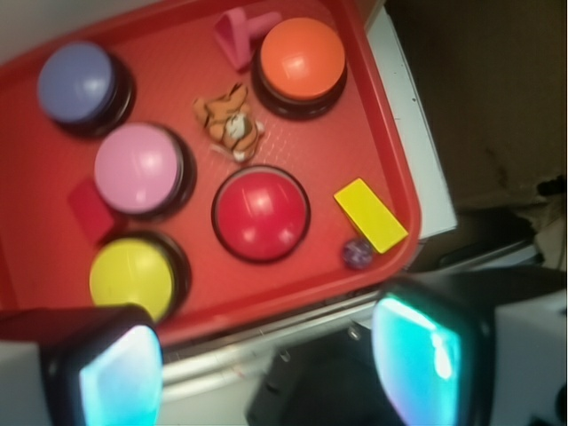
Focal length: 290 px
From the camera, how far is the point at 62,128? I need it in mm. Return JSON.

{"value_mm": 264}

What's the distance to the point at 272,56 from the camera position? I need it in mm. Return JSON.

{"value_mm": 240}

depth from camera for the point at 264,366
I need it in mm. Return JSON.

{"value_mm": 254}

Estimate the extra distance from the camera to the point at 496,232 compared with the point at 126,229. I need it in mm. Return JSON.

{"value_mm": 42}

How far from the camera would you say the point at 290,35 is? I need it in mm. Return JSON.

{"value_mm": 240}

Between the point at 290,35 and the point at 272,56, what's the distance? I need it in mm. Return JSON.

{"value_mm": 24}

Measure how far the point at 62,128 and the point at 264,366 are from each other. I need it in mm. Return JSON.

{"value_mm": 288}

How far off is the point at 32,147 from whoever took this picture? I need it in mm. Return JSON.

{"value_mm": 271}

